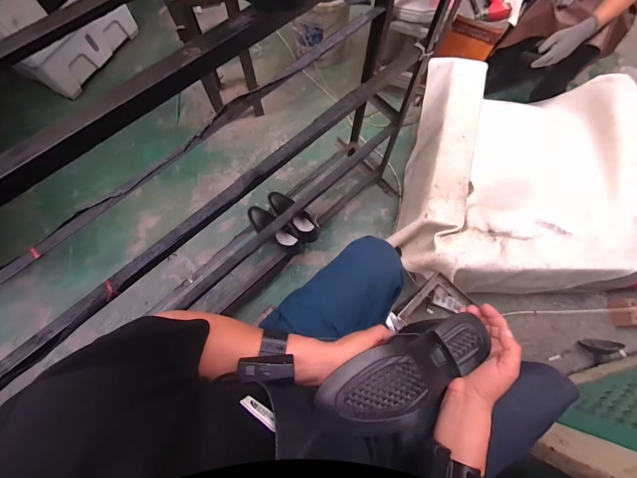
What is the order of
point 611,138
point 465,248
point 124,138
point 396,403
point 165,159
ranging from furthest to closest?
point 124,138 > point 611,138 > point 465,248 > point 165,159 > point 396,403

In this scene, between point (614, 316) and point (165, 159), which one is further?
point (614, 316)

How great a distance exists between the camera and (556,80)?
1445mm

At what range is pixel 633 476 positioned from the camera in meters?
0.521

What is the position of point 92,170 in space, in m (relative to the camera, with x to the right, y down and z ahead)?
(-1.066, -0.321, 1.392)

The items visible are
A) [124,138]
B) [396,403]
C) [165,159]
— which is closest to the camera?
[396,403]

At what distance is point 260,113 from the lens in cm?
149.6

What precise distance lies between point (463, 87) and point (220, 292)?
1.295 m

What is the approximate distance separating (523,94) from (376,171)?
0.957 meters

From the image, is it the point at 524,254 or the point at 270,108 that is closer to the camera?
the point at 524,254

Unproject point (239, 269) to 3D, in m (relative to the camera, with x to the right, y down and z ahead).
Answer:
(-0.345, 0.133, 1.284)

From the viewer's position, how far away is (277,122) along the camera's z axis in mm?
1517

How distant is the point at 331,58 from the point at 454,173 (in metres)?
1.028

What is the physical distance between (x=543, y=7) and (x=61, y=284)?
90.84 inches

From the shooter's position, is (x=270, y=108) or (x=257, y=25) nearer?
(x=257, y=25)

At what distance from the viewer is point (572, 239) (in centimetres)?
98.8

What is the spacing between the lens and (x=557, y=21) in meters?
1.200

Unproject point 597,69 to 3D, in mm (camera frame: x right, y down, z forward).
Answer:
(1610, -976, 1700)

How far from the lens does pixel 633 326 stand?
1.213 meters

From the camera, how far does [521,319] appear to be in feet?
4.126

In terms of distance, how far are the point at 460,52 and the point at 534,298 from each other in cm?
116.1

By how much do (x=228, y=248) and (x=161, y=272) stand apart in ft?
1.058

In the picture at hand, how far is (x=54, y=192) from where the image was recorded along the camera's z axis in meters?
1.327
